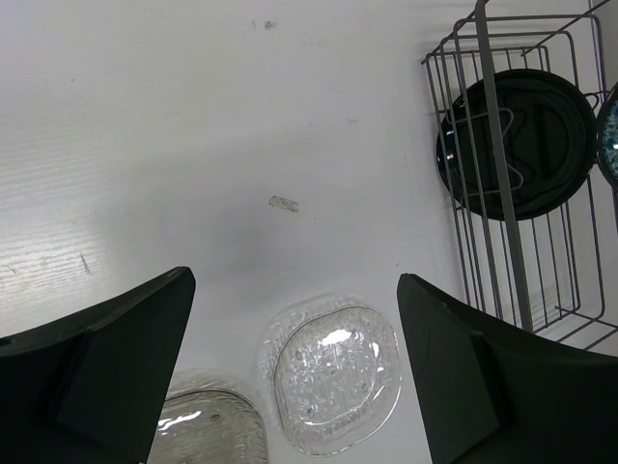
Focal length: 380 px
Along the line the hand is pointing, how far ahead of the fingertips does the black plate @ (x=550, y=139) lie? Give it in millimeters. Tell me briefly.
Answer: 218 mm forward.
Find the left/right offset of the black plate @ (x=550, y=139) relative to the tips of the gripper. Give it in millimeters. Tell me briefly.
Answer: Should be 235 mm right.
